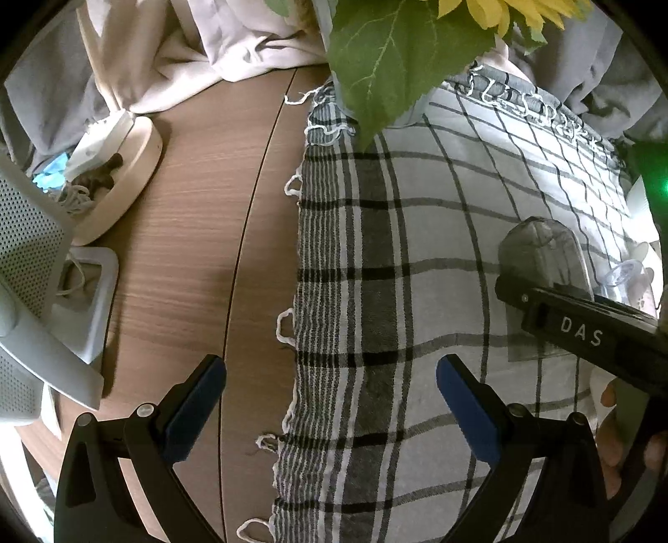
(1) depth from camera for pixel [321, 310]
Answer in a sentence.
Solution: Pixel [321, 310] lies at roughly 159mm from the camera.
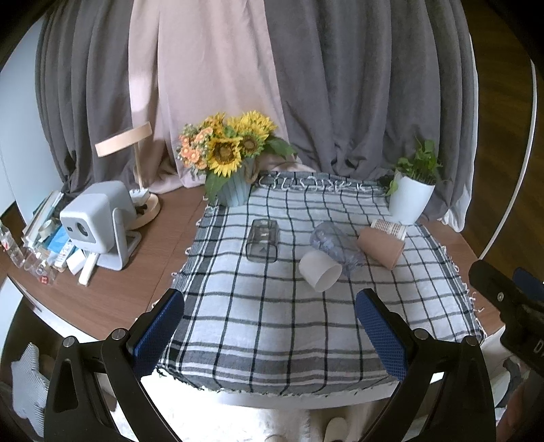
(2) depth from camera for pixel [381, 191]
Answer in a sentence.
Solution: Pixel [381, 191] lies at roughly 679mm from the camera.
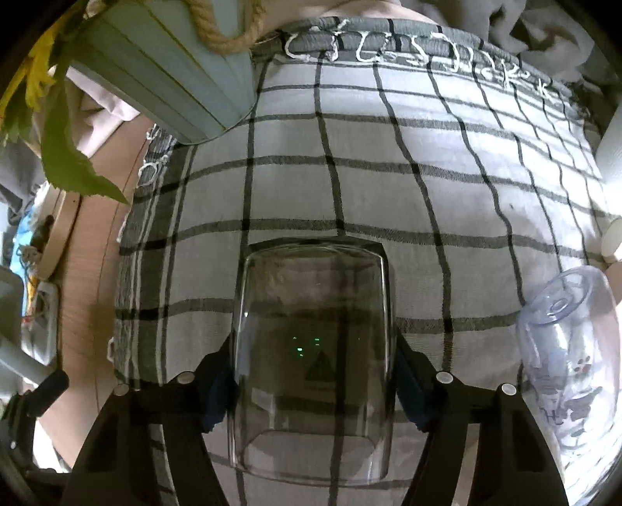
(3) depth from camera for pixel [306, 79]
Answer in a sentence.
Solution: Pixel [306, 79] lies at roughly 188mm from the camera.
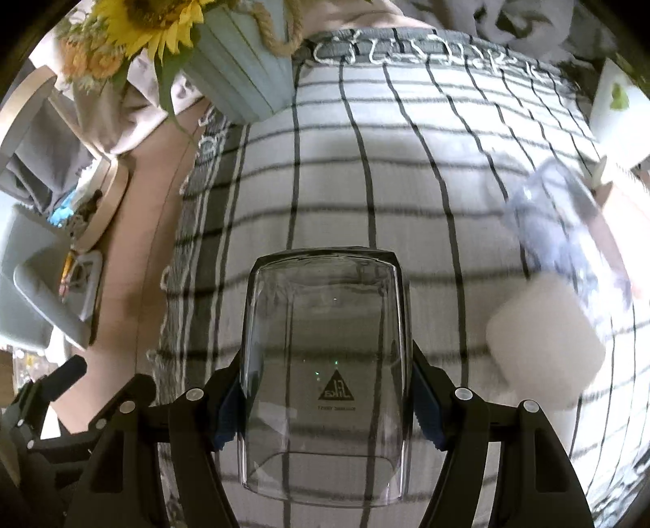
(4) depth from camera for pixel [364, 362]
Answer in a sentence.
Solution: Pixel [364, 362] lies at roughly 87mm from the camera.
